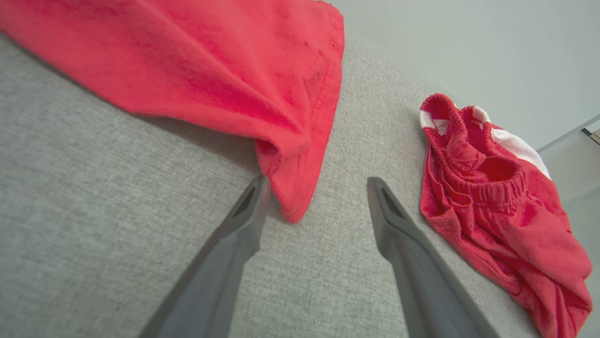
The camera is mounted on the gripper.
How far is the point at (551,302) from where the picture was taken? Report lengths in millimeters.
~152 mm.
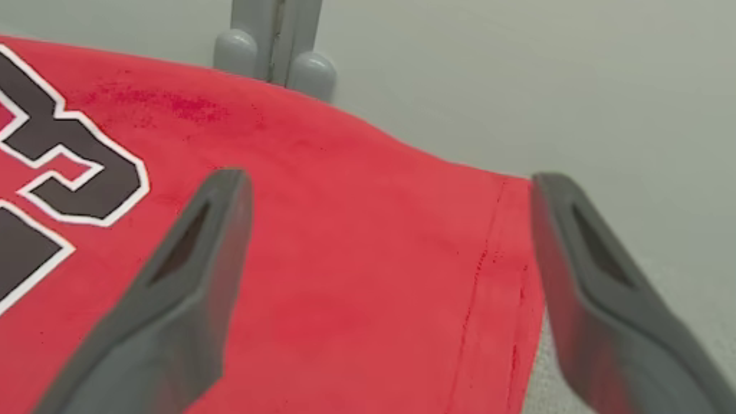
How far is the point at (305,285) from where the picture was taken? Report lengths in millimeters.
~242 mm.
